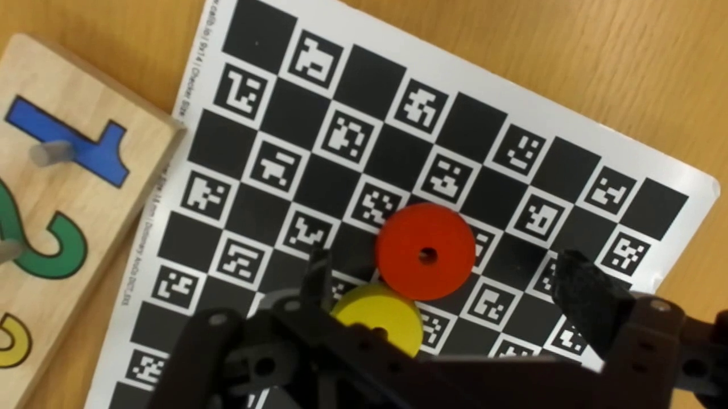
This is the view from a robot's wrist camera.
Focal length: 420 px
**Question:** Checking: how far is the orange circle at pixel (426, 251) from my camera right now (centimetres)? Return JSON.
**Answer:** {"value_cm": 15.7}

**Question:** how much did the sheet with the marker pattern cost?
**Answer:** Can't tell from the photo

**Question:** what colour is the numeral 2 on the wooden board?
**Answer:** Green

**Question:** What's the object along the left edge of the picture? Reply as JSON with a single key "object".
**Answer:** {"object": "wooden board with coloured numbers and pegs"}

